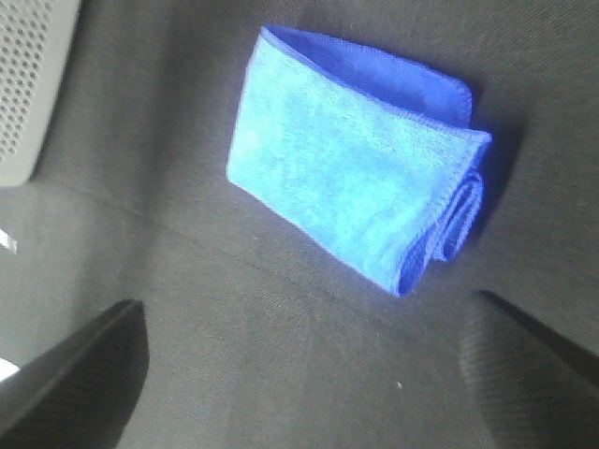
[request] Along the gripper's axis, how far is the towel at (354,142) ahead of the jaws?
(A) 0.27 m
(B) 0.12 m
(C) 0.40 m
(D) 0.18 m
[reply] (D) 0.18 m
[request] Distance and direction, both horizontal and vertical, from the gripper's aim to the towel at (354,142)?
(A) left by 0.04 m, up by 0.01 m
(B) right by 0.04 m, up by 0.01 m
[reply] (B) right by 0.04 m, up by 0.01 m
